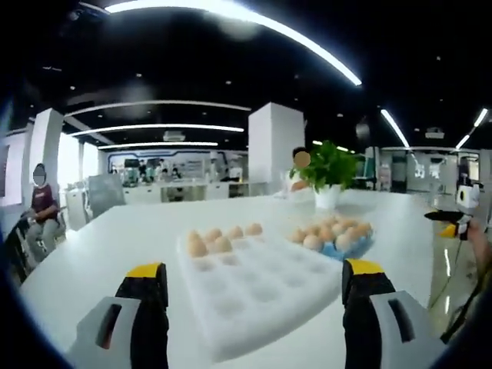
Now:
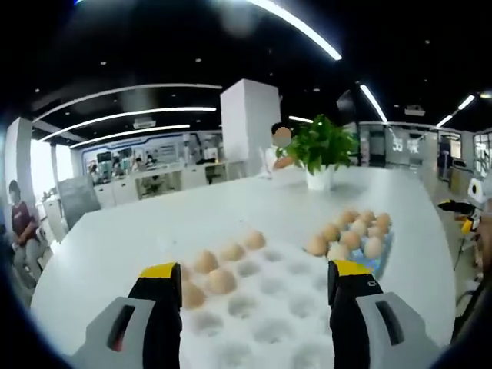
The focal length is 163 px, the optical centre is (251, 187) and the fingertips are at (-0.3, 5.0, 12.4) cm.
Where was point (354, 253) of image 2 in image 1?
[326, 244]
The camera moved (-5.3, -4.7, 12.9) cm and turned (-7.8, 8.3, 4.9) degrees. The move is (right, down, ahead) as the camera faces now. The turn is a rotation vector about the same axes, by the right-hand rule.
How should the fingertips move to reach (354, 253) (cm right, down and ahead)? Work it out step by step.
Same point in image 1: (326, 244)
Lens distortion: too large to triangulate
Depth by eye ≈ 21.9 cm
Right of the camera ≈ 17.5 cm
Down from the camera ≈ 11.0 cm
From the fingertips = (right, down, depth) - fingertips = (17.5, 11.0, 21.9) - (-0.3, 5.0, 12.4) = (17.8, 6.0, 9.5) cm
Between the fingers? no
